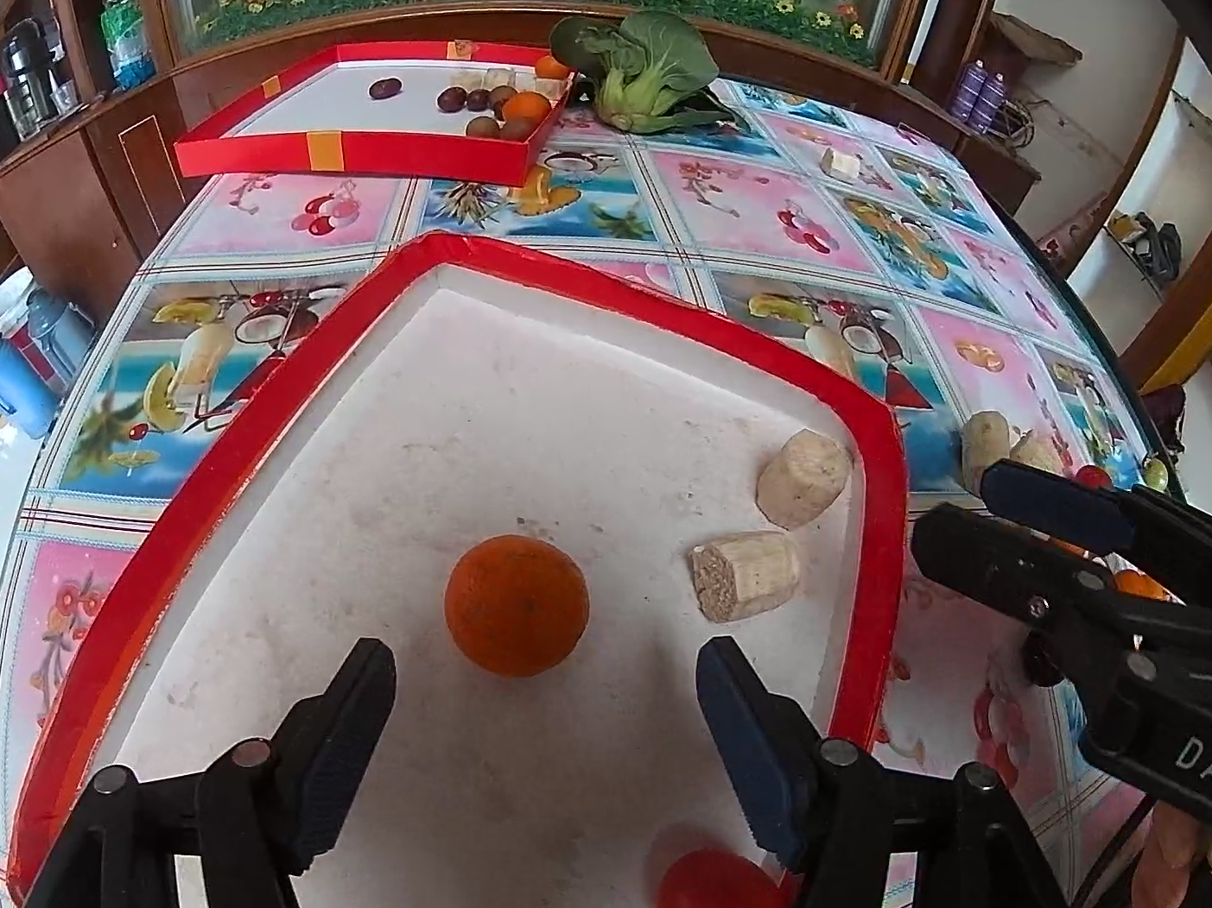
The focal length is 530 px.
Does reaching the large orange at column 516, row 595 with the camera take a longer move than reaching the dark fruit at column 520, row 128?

no

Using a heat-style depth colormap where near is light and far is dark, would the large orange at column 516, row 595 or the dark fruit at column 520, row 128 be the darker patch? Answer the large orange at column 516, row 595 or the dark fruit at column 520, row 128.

the dark fruit

